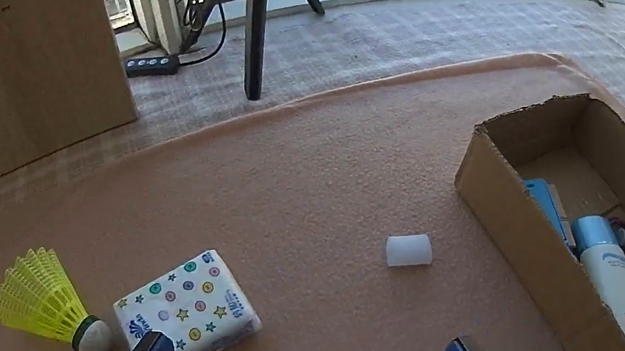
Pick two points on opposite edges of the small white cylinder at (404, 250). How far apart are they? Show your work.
True size ≈ 3.2 cm
Endpoints: (385, 252), (432, 249)
Apparent size = √((432 − 385)² + (252 − 249)²) = 47 px
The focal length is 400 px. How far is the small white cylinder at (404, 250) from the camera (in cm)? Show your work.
Distance = focal length × true size ÷ apparent size = 400 × 3.2 ÷ 47 = 27.2 cm
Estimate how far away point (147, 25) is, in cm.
39.5
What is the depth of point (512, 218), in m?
0.241
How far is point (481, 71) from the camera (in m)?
0.400
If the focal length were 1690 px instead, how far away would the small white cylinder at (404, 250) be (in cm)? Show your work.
Distance = focal length × true size ÷ apparent size = 1690 × 3.2 ÷ 47 = 115.1 cm
